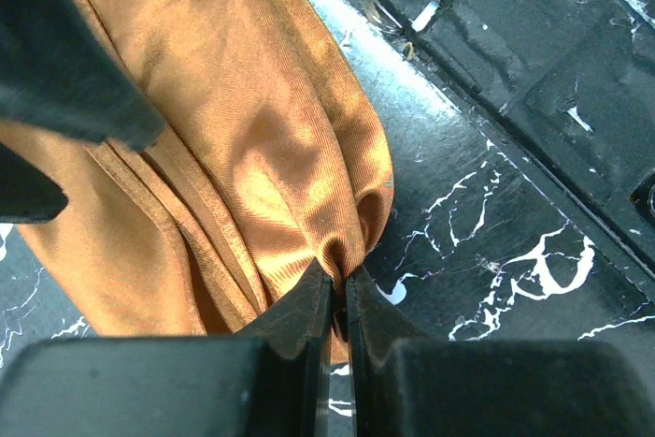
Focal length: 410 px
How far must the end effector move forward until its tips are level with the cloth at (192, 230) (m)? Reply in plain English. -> In the gripper's forward direction, the gap from the tips to the cloth at (192, 230) measures 0.024 m.
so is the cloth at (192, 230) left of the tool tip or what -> Yes.
